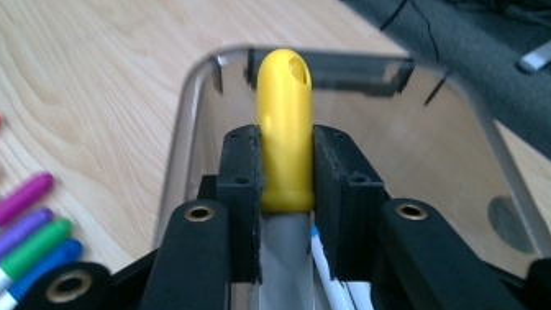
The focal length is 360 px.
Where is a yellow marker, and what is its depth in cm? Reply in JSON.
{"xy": [286, 123], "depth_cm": 10.0}
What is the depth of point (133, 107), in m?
0.331
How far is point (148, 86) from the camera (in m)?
0.348
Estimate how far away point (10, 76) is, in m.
0.341
